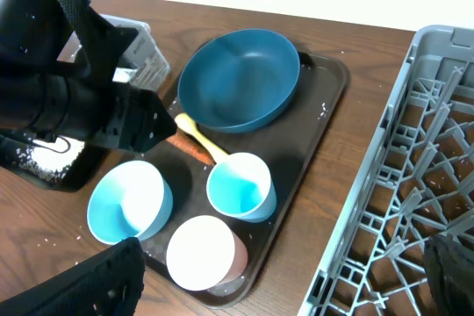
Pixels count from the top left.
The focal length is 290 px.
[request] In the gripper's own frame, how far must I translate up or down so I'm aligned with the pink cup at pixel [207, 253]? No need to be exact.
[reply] The gripper should go 15 cm down.
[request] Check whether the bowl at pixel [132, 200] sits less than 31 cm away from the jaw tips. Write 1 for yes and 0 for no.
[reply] 0
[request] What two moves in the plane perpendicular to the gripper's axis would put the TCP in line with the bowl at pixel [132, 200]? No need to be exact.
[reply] The gripper should go 23 cm left and 18 cm down.
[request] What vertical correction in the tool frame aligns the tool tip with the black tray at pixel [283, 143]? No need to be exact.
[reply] It's 9 cm down.
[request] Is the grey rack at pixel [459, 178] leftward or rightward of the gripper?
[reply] Right!
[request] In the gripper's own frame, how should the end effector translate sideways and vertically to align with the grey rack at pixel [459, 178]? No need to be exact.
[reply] Move 22 cm right and 10 cm down.
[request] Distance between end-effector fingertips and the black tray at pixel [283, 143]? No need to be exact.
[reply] roughly 34 cm
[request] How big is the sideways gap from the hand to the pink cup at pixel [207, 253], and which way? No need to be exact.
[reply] Maybe 8 cm left.
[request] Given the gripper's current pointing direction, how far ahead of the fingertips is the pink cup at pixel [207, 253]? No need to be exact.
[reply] Approximately 16 cm.
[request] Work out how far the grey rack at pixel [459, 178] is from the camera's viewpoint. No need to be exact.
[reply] Its depth is about 35 cm.
